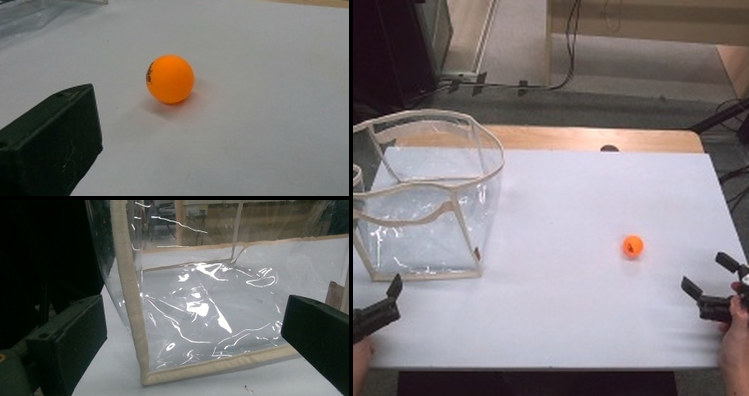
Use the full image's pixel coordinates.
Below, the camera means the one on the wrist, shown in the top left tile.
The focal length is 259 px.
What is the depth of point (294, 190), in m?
0.148
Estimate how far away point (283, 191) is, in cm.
14.8
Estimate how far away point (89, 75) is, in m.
0.278
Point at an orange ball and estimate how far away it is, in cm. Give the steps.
Location: (170, 78)
Edges: (146, 79), (194, 79)
Size in the image = 194 − 146 = 48 px
Actual size ≈ 3.8 cm
Depth = focal length × actual size ÷ size in the image = 259 × 3.8 ÷ 48 = 20.5 cm
